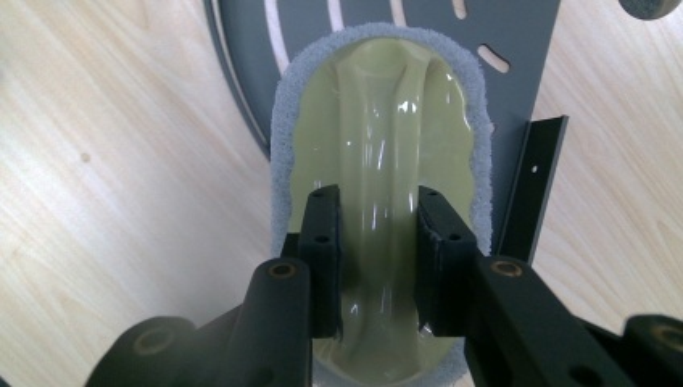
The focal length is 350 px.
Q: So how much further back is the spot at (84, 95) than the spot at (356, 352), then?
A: 13.5 cm
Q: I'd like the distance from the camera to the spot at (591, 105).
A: 23.6 cm
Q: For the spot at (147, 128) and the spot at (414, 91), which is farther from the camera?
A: The spot at (147, 128)
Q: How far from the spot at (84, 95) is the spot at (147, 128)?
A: 4.5 cm
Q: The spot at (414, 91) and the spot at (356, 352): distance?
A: 6.9 cm
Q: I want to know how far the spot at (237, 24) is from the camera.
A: 22.1 cm
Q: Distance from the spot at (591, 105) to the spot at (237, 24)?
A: 24.1 cm
